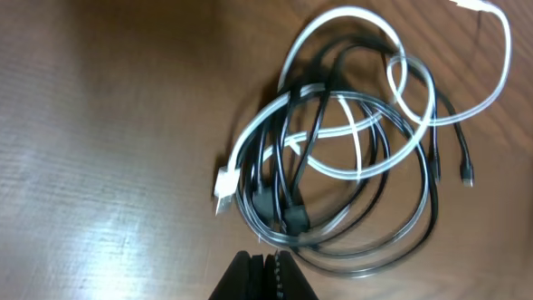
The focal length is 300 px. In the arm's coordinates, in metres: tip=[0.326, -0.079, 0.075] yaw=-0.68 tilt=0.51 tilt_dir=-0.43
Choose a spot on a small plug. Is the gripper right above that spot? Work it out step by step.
Small plug: pixel (228, 176)
Where the gripper would land: (190, 177)
Error right in the image ~ 0.020 m
Error up in the image ~ 0.001 m
Image right, in the arm's axes = (cos(yaw), sin(yaw)) = (cos(-0.68), sin(-0.68)) = (0.778, -0.629)
Image up, in the arm's axes = (-sin(yaw), cos(yaw)) = (0.629, 0.778)
Move = error right * image right + error up * image up = 0.020 * (0.778, -0.629) + 0.001 * (0.629, 0.778) = (0.016, -0.012) m
New position = tip + move = (0.326, -0.079) + (0.016, -0.012) = (0.342, -0.091) m
Length of the move = sqrt(0.016**2 + (-0.012)**2) = 0.02000 m
Lined up (within 0.02 m)? 0.02000 >= 0.02, so no
